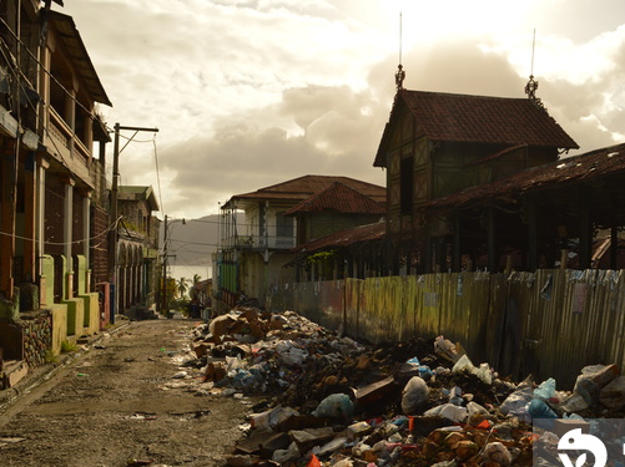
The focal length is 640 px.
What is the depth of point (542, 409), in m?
6.08
